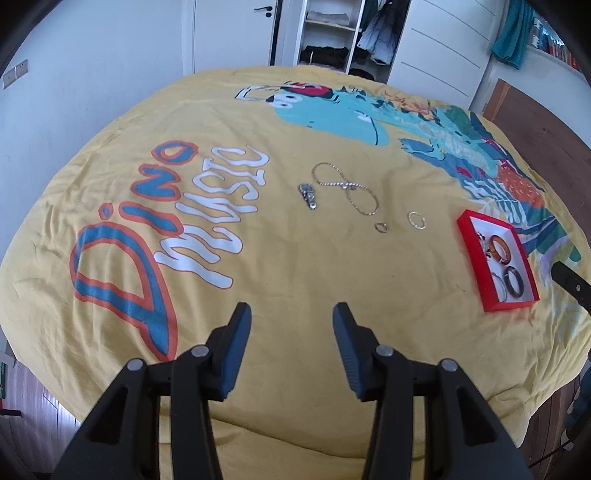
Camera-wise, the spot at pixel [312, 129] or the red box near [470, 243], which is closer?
the red box near [470, 243]
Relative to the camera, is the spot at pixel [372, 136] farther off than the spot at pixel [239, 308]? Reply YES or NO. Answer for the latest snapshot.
YES
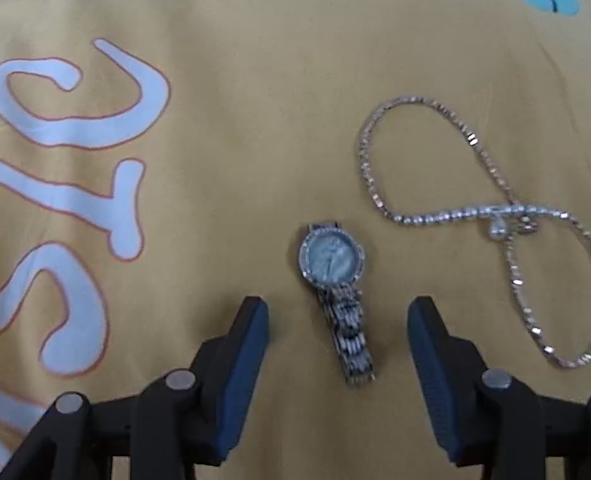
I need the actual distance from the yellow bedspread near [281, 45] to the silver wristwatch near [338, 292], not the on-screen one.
approx. 11.8 centimetres
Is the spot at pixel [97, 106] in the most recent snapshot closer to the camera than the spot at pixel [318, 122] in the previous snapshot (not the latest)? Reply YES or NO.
YES
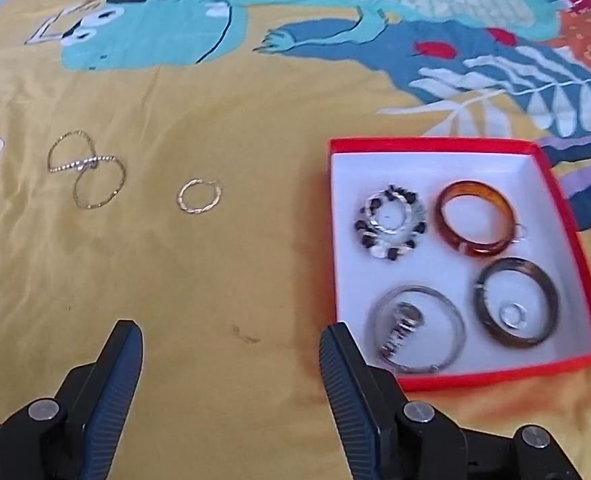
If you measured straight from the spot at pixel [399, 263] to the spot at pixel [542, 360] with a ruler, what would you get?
approx. 14.0 centimetres
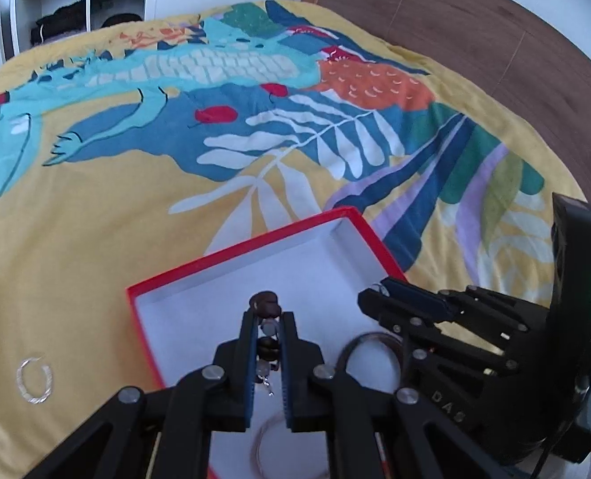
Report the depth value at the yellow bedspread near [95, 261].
approx. 18.9 centimetres
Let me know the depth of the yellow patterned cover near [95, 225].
approx. 20.5 centimetres
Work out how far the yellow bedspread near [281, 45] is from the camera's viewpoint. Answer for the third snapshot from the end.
approx. 16.7 centimetres
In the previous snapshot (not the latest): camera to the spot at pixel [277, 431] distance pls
approx. 24.3 centimetres
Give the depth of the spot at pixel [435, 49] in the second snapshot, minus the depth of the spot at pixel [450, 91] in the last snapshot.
-26.6 centimetres
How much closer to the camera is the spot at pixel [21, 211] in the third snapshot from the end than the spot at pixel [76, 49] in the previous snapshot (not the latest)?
43.9 centimetres
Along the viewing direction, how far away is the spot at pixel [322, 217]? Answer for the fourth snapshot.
approx. 24.2 centimetres
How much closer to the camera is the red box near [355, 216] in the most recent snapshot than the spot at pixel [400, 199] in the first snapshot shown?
13.1 centimetres
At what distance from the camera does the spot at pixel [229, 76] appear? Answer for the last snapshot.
approx. 42.9 centimetres
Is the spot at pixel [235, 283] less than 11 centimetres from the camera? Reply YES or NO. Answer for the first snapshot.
NO
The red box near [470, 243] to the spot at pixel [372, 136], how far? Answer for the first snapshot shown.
approx. 35.8 centimetres
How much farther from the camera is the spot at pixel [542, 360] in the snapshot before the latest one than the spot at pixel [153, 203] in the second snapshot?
12.8 centimetres
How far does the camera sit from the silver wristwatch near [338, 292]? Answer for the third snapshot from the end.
approx. 12.7 centimetres
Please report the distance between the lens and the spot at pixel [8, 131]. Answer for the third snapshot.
approx. 44.0 centimetres
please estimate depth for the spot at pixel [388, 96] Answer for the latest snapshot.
approx. 44.9 centimetres
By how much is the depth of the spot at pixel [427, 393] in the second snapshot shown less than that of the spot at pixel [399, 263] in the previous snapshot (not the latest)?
22.8 centimetres
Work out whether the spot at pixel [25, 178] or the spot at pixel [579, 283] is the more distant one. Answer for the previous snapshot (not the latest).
the spot at pixel [25, 178]
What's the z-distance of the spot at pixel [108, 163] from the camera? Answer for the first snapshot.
approx. 35.4 centimetres
